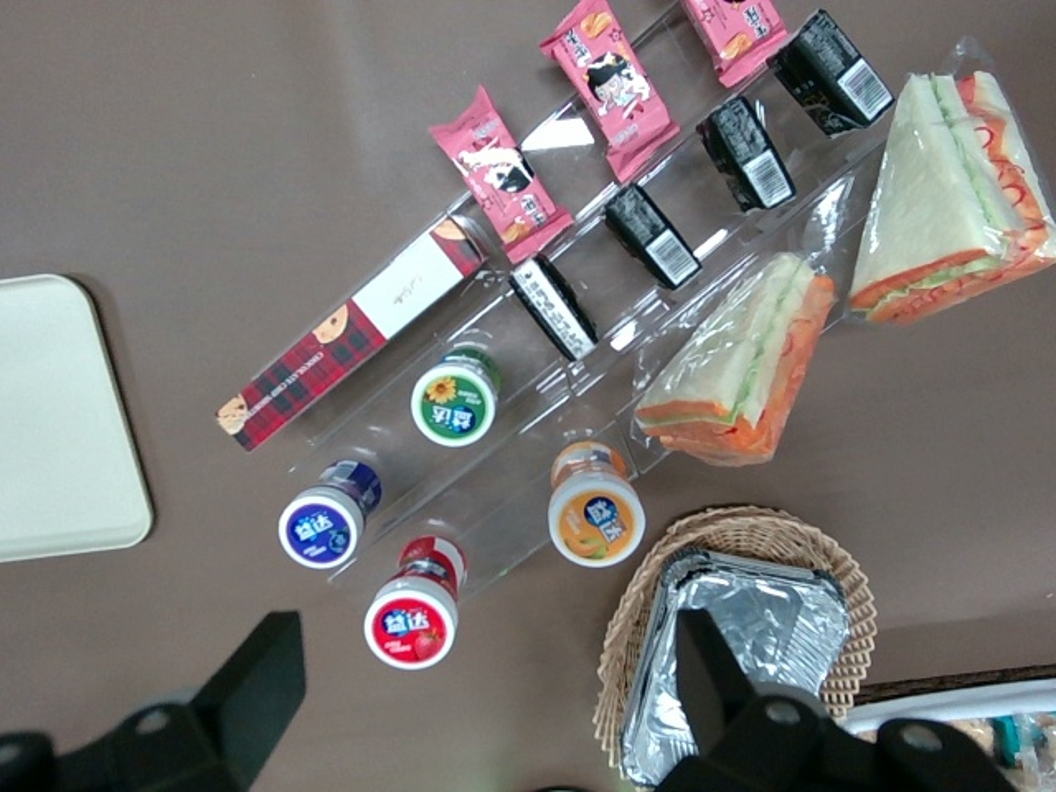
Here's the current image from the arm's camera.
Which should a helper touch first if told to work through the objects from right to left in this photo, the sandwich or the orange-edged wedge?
The sandwich.
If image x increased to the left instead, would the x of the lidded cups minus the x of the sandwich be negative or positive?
Positive.
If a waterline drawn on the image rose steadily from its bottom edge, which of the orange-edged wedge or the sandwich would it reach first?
The orange-edged wedge.
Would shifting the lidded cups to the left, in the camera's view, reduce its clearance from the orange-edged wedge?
No.
